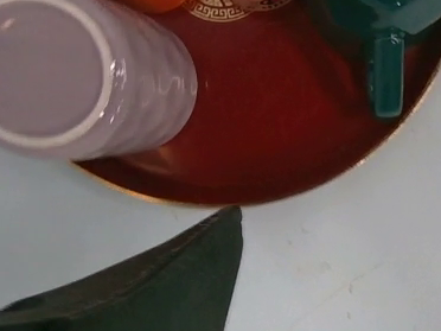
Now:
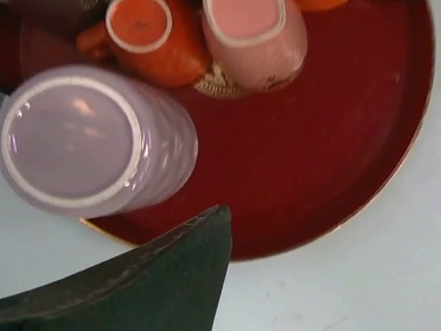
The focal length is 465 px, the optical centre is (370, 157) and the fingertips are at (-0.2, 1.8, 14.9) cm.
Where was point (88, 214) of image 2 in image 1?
[70, 155]
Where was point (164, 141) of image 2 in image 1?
[144, 67]
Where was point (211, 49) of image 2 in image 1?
out of view
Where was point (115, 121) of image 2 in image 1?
[81, 44]
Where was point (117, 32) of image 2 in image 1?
out of view
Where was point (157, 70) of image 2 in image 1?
out of view
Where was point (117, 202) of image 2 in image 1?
[96, 139]
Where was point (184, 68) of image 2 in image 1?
out of view
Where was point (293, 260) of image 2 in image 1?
[314, 199]
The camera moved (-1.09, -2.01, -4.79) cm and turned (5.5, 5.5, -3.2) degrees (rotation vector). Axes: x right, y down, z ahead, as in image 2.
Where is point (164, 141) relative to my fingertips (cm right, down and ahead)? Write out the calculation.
Same point in image 1: (144, 67)
Lens distortion: small
Corrected for the turn = (144, 67) rotated by (-5.5, -5.5, 3.2) degrees = (95, 95)
Shift in x = 95 − 164 = -69 px
Pixels from centre = 95 − 370 = -275 px
Depth = (focal length × move right − pixels from centre × move ahead) / shift = (465 × (-1.09) − (-275) × (-4.79)) / (-69) = (-506.85 − 1317.25) / (-69) = -1824.1 / (-69) = 26.4 cm
Right of the camera = (x − centre x) × depth / focal length = (164 − 370) × 26.4 / 465 = -11.7 cm
Down from the camera = (y − centre y) × depth / focal length = (141 − 157) × 26.4 / 465 = -0.9 cm
Offset = (right, down, depth) − fingertips = (-11.7, -0.9, 26.4) − (-0.2, 1.8, 14.9) = (-11.5, -2.7, 11.5) cm
Between the fingers? no
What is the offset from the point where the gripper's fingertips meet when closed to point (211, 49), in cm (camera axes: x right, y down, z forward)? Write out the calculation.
Same point in image 1: out of view, so can't triangulate
Depth ≈ 28.3 cm
Right of the camera = (x − centre x) × depth / focal length = (211 − 370) × 28.3 / 465 = -9.7 cm
Down from the camera = (y − centre y) × depth / focal length = (49 − 157) × 28.3 / 465 = -6.6 cm
Offset = (right, down, depth) − fingertips = (-9.7, -6.6, 28.3) − (-0.2, 1.8, 14.9) = (-9.5, -8.4, 13.4) cm
Between the fingers? no
